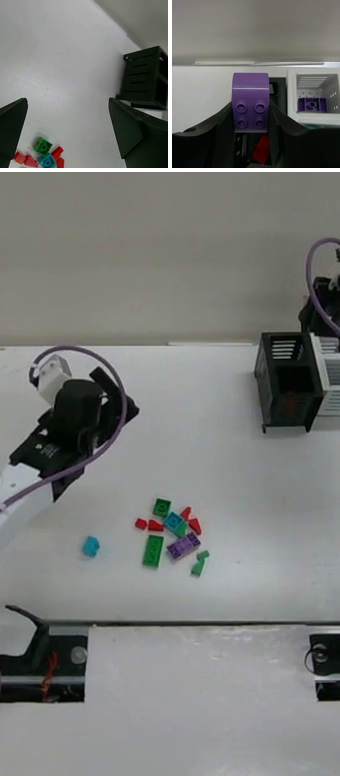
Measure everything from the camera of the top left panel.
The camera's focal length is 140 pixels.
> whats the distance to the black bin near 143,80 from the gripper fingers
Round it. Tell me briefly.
37 cm from the fingertips.
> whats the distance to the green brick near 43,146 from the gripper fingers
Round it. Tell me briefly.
23 cm from the fingertips.
